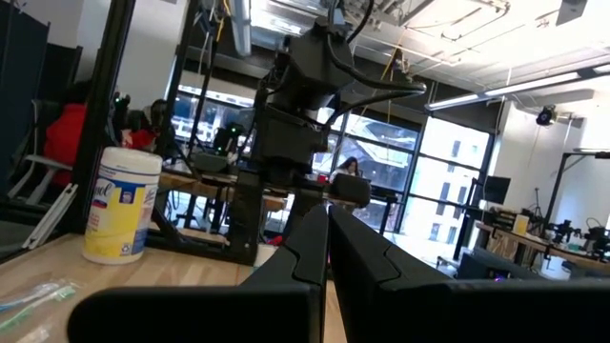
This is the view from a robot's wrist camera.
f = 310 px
Q1. Of the two, the spot at pixel (117, 173) and the spot at pixel (542, 145), which one is farther back?
A1. It's the spot at pixel (542, 145).

Q2. what's the real distance the spot at pixel (87, 176) to the spot at pixel (184, 115)
A2. ~3.23 m

Q3. Would the spot at pixel (184, 115) be farther from the viewpoint than the spot at pixel (87, 176)?
A3. yes

Q4. Next, the distance between the spot at pixel (545, 146) and the spot at pixel (117, 173).
A4. Somewhere around 5.90 m.

Q5. Which of the spot at pixel (494, 52) and the spot at pixel (444, 81) is at the front, depth-wise?
A5. That would be the spot at pixel (494, 52).

Q6. Compute the depth of the spot at pixel (545, 146) in camera coordinates.
A6. Around 4.78 m.

